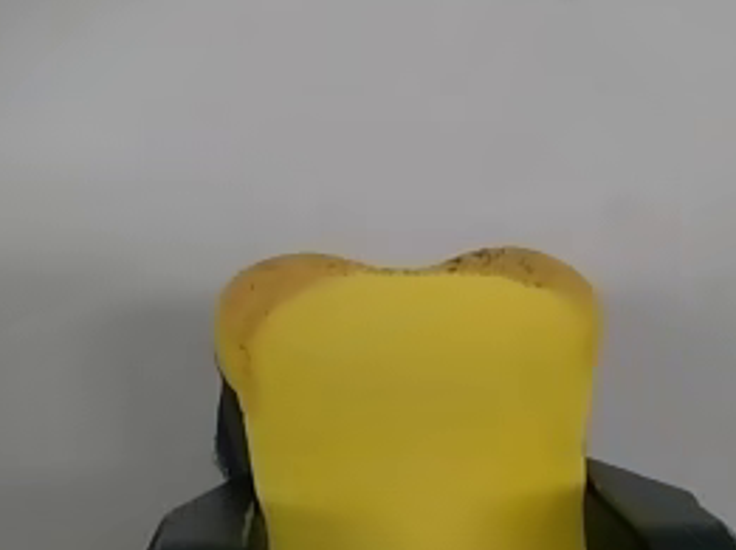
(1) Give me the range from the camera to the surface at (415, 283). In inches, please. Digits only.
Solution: 3.8
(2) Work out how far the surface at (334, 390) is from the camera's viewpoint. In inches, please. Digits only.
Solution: 3.6
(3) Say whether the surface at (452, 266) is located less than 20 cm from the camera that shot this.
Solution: Yes.
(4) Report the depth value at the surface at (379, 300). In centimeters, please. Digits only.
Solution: 9.5
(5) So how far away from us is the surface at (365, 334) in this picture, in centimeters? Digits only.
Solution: 9.4
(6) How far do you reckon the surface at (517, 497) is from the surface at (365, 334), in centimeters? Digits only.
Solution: 1.8
